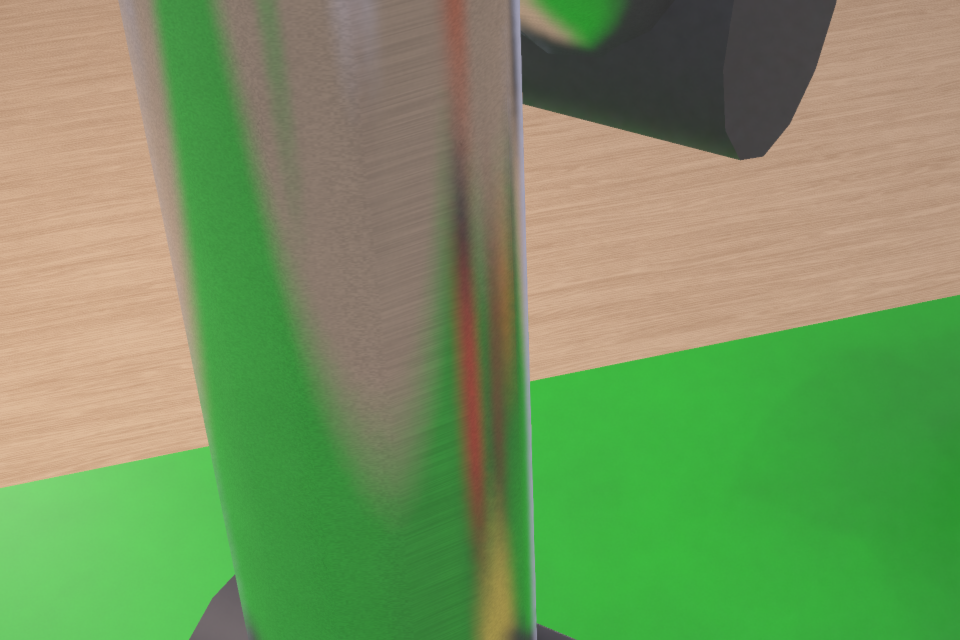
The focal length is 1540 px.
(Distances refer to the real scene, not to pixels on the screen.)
<question>Can you estimate how far point (521, 534) is from point (284, 318)? Reply in plain English.</question>
<answer>Best guess: 0.103 m.</answer>
<question>Please give distance of point (219, 540) from point (500, 610). Reply in plain English.</question>
<answer>Roughly 0.316 m.</answer>
<question>Which is farther away in this picture, point (409, 345) or point (219, 540)? Reply in plain English.</question>
<answer>Farther: point (219, 540)</answer>
<question>Depth reading at point (464, 513)? Reply in plain English.</question>
<answer>Maybe 0.358 m.</answer>
